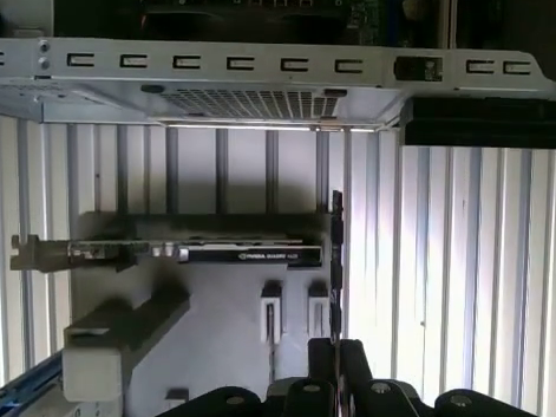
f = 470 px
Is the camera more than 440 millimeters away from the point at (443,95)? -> no
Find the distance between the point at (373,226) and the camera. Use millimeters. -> 360 millimeters
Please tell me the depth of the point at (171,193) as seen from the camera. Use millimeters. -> 368 millimeters
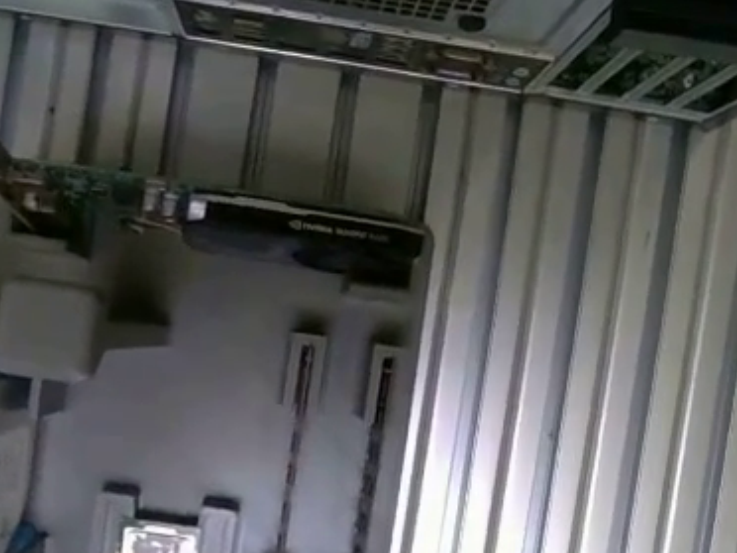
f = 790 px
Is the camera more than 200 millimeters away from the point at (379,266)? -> yes
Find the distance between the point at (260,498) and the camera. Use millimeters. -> 352 millimeters
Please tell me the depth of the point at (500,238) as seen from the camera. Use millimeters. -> 378 millimeters
